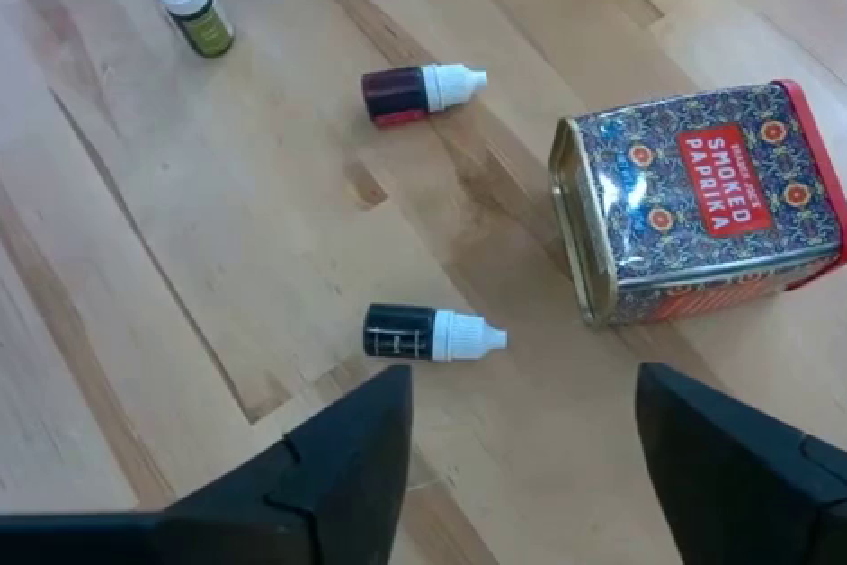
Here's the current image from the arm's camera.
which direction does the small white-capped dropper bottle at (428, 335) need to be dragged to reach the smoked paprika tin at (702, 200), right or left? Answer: Right
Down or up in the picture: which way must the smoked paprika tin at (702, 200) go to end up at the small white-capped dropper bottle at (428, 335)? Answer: Down
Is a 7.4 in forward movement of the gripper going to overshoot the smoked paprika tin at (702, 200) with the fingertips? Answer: Yes
